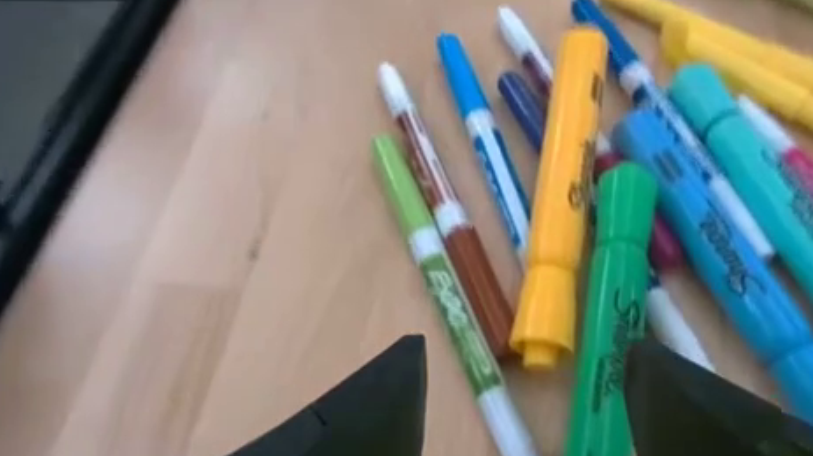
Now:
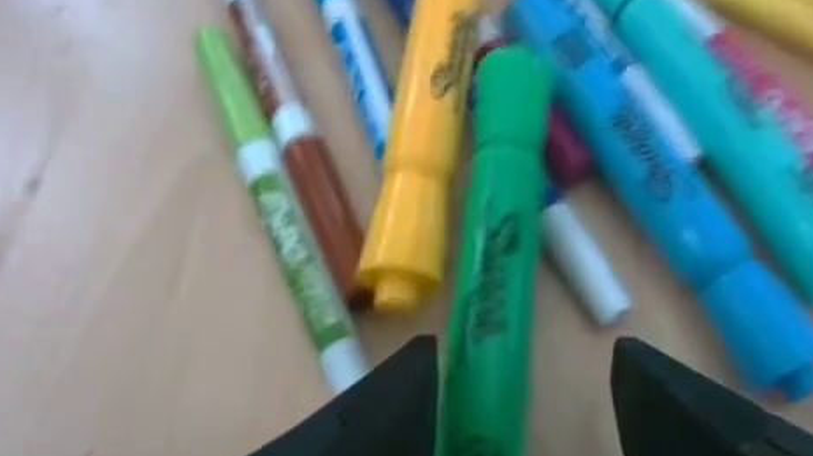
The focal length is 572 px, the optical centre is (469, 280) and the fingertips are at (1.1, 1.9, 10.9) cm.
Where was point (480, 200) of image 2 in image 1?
[600, 287]
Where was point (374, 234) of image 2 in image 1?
[522, 313]
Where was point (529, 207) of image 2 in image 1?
[637, 292]
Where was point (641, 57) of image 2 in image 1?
[726, 170]
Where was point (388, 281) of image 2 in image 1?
[534, 349]
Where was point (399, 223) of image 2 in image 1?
[540, 305]
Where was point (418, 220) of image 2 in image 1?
[555, 303]
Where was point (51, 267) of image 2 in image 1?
[272, 316]
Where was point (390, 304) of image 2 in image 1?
[536, 366]
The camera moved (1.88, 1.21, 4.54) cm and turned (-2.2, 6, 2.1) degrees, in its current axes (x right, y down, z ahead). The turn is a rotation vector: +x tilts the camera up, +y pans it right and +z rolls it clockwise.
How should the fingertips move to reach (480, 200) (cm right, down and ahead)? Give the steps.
Match in image 1: (600, 287)
Lens distortion: small
Corrected for the turn = (600, 287) rotated by (2.2, -6, -2.1) degrees = (538, 261)
Parallax in y = 261 - 200 = 61 px
Pixels from centre = 261 - 280 = -19 px
Depth = (focal length * move down - pixels from centre * move ahead) / parallax = (572 * 1.21 - (-19) * 4.54) / 61 = (692.12 - (-86.26)) / 61 = 778.38 / 61 = 12.8 cm
Right of the camera = (x - centre x) * depth / focal length = (480 - 469) * 12.8 / 572 = 0.2 cm
Down from the camera = (y - centre y) * depth / focal length = (200 - 280) * 12.8 / 572 = -1.8 cm
Offset = (right, down, depth) - fingertips = (0.2, -1.8, 12.8) - (1.1, 1.9, 10.9) = (-0.9, -3.7, 1.9) cm
Between the fingers? no
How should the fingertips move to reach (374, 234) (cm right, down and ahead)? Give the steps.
Match in image 1: (522, 313)
Lens distortion: small
Corrected for the turn = (522, 313) rotated by (2.2, -6, -2.1) degrees = (463, 290)
Parallax in x = 463 - 374 = 89 px
Pixels from centre = 463 - 469 = -6 px
Depth = (focal length * move right - pixels from centre * move ahead) / parallax = (572 * 1.88 - (-6) * 4.54) / 89 = (1075.36 - (-27.24)) / 89 = 1102.6 / 89 = 12.4 cm
Right of the camera = (x - centre x) * depth / focal length = (374 - 469) * 12.4 / 572 = -2.1 cm
Down from the camera = (y - centre y) * depth / focal length = (234 - 280) * 12.4 / 572 = -1.0 cm
Offset = (right, down, depth) - fingertips = (-2.1, -1.0, 12.4) - (1.1, 1.9, 10.9) = (-3.2, -2.9, 1.5) cm
Between the fingers? no
